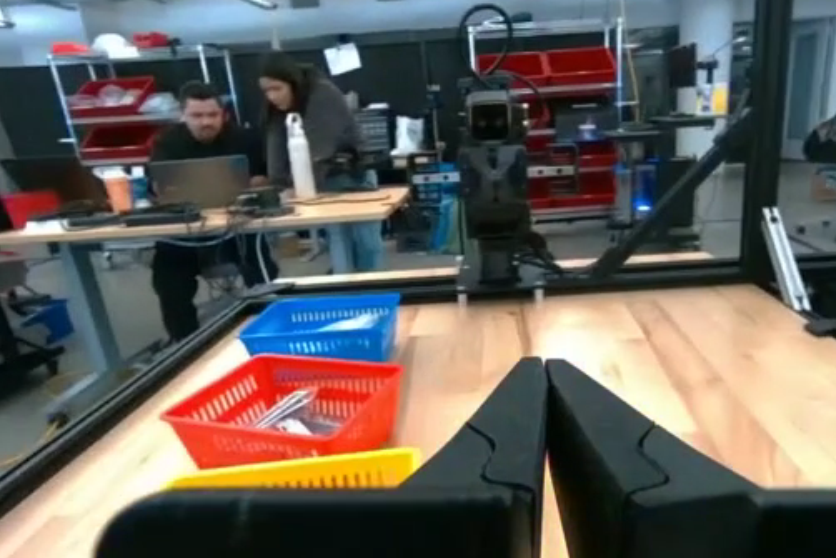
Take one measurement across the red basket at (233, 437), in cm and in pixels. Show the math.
Physical span ≈ 17.1 cm
Edges: (164, 420), (399, 393)
Span in the image = √((399 - 164)² + (420 - 393)²) = 237 px
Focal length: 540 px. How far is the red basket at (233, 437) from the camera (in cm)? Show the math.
Depth = focal length × physical span / span in the image = 540 × 17.1 / 237 = 39.0 cm
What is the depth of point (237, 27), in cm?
383.6
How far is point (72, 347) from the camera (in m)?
2.989
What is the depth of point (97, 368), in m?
2.676
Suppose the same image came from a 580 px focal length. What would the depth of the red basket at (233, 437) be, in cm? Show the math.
Depth = focal length × physical span / span in the image = 580 × 17.1 / 237 = 41.8 cm
